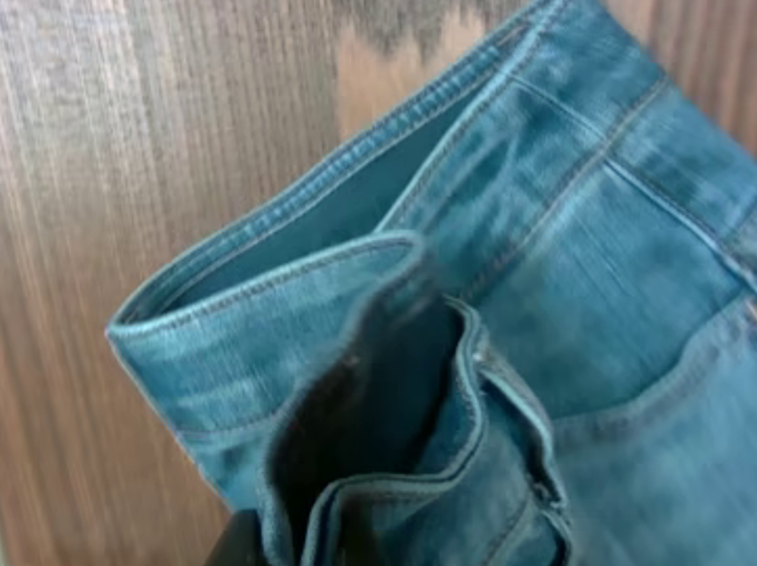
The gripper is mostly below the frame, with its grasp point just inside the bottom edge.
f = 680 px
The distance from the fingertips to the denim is 13.0 cm.
